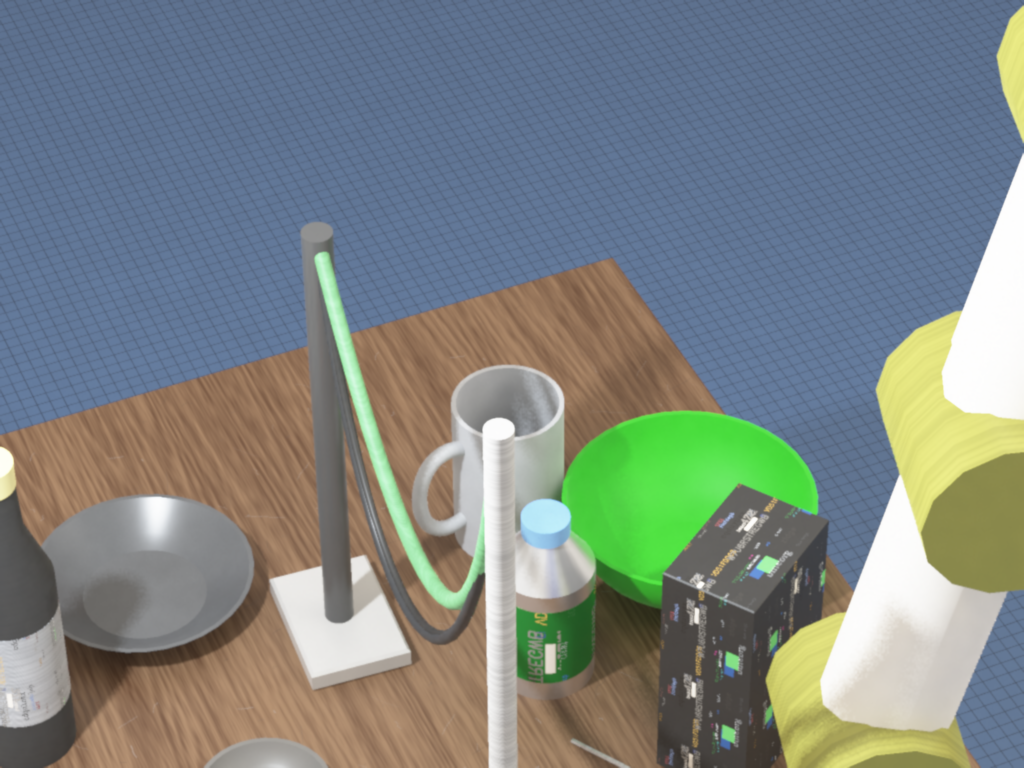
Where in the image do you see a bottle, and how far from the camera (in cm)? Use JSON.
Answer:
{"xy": [553, 604], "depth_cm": 207.7}

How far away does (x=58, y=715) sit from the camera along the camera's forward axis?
2077mm

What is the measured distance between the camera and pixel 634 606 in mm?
2193

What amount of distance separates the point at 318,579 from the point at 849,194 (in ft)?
4.721

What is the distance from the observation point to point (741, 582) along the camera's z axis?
197.5 cm

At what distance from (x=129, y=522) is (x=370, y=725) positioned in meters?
0.233

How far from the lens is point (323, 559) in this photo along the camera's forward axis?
213.0 cm

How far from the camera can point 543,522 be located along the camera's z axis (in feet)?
6.776

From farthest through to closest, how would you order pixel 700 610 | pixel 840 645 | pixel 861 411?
pixel 861 411 > pixel 700 610 > pixel 840 645

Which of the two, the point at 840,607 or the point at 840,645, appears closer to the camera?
the point at 840,645

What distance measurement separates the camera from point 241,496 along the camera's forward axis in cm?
227.2

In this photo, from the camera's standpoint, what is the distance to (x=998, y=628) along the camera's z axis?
10.014ft

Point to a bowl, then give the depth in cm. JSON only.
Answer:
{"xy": [670, 489], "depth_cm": 225.5}

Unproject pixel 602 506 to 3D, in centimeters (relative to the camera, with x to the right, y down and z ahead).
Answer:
(5.9, 8.0, 223.3)

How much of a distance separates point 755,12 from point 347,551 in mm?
1745

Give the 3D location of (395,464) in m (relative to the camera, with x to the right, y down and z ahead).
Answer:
(-0.078, 0.054, 2.294)

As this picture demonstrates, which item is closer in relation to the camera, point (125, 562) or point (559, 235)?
point (125, 562)

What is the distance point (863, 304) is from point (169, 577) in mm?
1321

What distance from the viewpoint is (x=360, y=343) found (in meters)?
2.386
